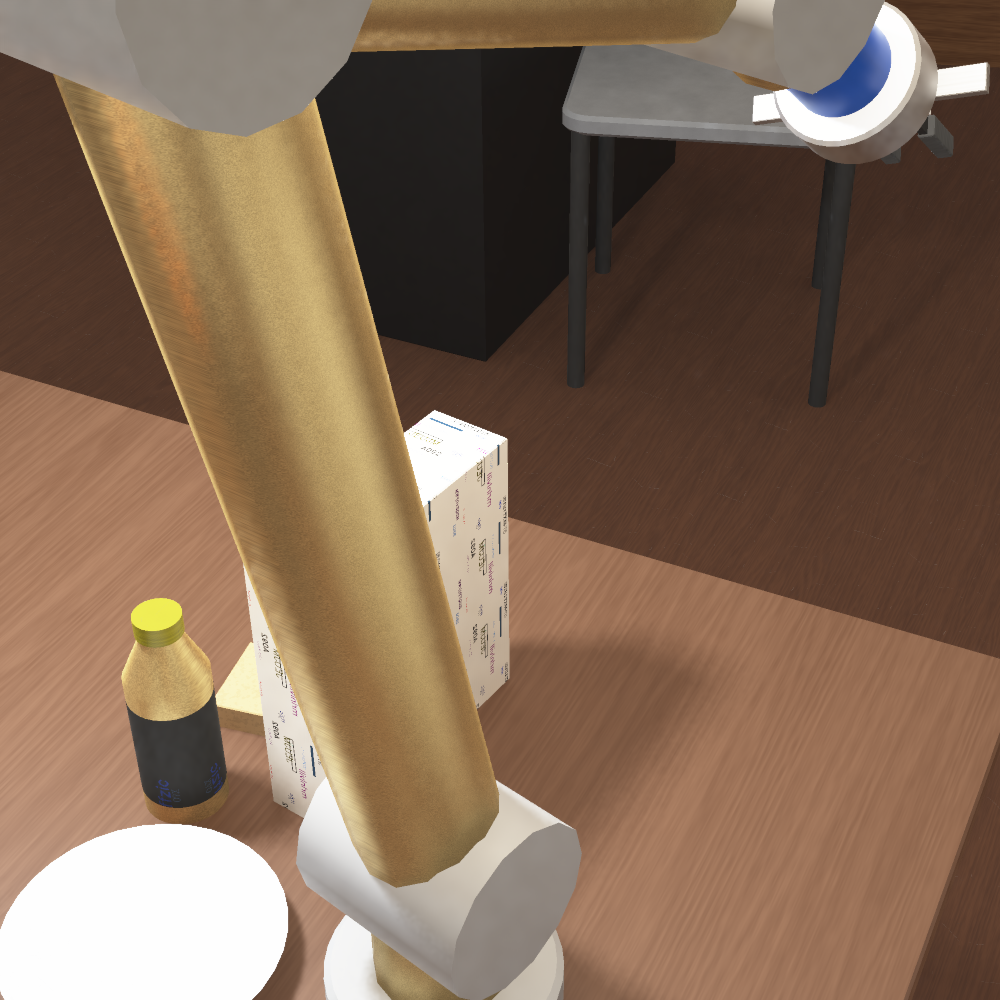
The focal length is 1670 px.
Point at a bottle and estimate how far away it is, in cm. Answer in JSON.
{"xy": [173, 717], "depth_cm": 100.0}
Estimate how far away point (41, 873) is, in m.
0.995
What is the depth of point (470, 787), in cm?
79.1
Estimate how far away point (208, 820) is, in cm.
105.6
